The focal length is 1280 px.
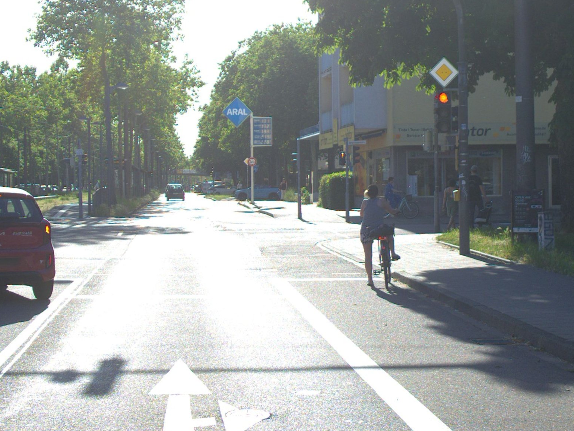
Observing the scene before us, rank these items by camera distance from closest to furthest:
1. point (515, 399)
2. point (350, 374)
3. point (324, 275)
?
point (515, 399)
point (350, 374)
point (324, 275)

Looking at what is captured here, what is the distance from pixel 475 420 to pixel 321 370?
2.47 m

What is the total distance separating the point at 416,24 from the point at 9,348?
17106 mm

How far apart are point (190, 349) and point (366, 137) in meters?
41.6

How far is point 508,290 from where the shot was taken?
17.0 meters

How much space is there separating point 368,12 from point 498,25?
6.23 meters

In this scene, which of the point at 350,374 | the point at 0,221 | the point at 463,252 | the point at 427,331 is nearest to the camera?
the point at 350,374

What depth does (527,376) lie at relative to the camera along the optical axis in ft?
34.7

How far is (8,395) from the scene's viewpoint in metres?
9.31

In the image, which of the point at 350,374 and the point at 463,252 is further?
the point at 463,252

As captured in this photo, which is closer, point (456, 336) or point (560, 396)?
point (560, 396)

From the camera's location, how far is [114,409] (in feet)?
28.8

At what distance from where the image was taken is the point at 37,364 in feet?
35.7

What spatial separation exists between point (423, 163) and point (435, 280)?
1777 inches

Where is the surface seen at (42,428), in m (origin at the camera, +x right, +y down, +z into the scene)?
(-1.56, 1.35, 8.14)

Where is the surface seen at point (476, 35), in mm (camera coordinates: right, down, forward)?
(3919, -3683, 26435)

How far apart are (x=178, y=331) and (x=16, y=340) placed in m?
1.76

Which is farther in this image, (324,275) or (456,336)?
(324,275)

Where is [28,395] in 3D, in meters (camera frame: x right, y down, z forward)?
(-1.92, 1.32, 9.45)

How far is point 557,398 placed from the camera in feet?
31.3

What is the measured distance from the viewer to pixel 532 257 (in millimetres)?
21971

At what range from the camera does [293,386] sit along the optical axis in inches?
394

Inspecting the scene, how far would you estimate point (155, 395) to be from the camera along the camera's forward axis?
945cm
